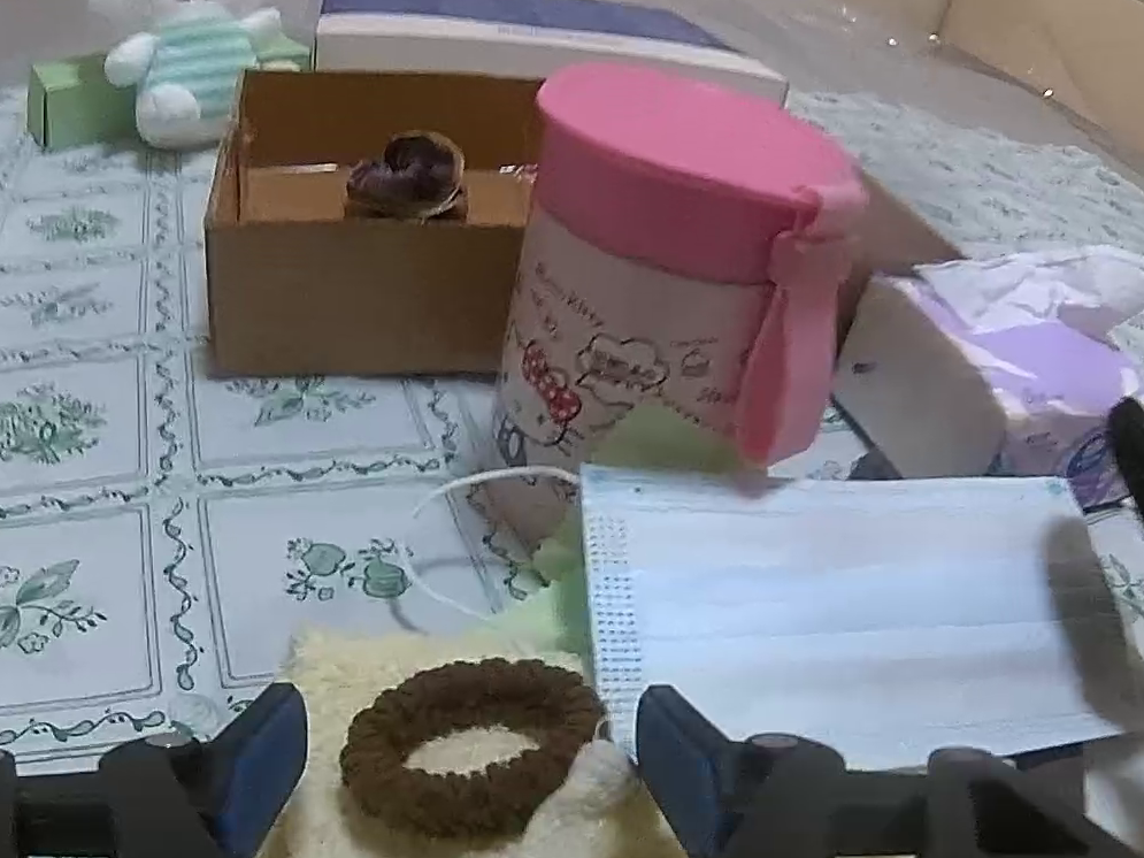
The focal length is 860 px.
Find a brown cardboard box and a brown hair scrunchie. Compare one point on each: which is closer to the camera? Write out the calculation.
Brown cardboard box: at (312, 285), depth ≈ 29.2 cm
Brown hair scrunchie: at (542, 701), depth ≈ 17.8 cm
Comparison: 17.8 < 29.2
Answer: brown hair scrunchie
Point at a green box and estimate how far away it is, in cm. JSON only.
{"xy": [76, 109], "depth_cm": 46.7}
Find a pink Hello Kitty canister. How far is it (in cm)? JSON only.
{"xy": [689, 228], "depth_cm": 19.5}
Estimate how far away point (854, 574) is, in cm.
21.5
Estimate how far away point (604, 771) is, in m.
0.159
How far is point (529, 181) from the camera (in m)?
0.483
